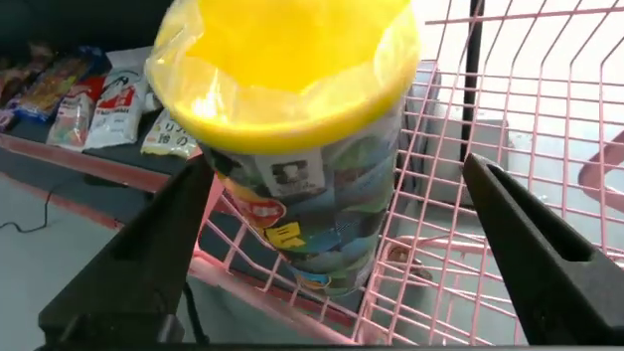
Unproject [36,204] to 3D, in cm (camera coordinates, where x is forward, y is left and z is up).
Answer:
(142.1, 120.9, -12.6)

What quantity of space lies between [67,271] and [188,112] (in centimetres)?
144.4

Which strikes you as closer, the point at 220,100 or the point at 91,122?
the point at 220,100

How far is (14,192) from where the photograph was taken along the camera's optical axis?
4.960 feet

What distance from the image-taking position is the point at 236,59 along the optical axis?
0.079 meters

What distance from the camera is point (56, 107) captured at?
74.0 centimetres

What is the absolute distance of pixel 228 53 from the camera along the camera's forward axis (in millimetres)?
80

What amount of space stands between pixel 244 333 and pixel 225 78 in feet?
3.026

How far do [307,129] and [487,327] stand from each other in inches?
36.74

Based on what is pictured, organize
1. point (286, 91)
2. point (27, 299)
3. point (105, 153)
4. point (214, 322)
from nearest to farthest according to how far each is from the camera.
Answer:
point (286, 91)
point (105, 153)
point (214, 322)
point (27, 299)

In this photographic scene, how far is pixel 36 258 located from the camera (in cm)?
126.8

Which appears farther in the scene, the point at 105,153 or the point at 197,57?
the point at 105,153

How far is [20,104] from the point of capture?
30.87 inches

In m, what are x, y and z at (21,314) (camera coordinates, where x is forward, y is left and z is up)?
(1.145, 1.022, -0.490)

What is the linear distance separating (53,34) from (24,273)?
930 millimetres

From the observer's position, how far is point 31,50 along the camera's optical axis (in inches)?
40.12

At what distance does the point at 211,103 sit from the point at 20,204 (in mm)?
1896

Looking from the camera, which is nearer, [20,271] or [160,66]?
[160,66]

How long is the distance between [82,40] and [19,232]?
1022 millimetres

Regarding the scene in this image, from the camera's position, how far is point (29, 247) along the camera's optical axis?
131.3cm

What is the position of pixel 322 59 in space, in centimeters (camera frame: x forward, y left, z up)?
(7.7, -0.2, 2.7)

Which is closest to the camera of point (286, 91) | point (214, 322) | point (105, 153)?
point (286, 91)

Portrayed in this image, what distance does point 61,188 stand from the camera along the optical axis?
1.278 meters
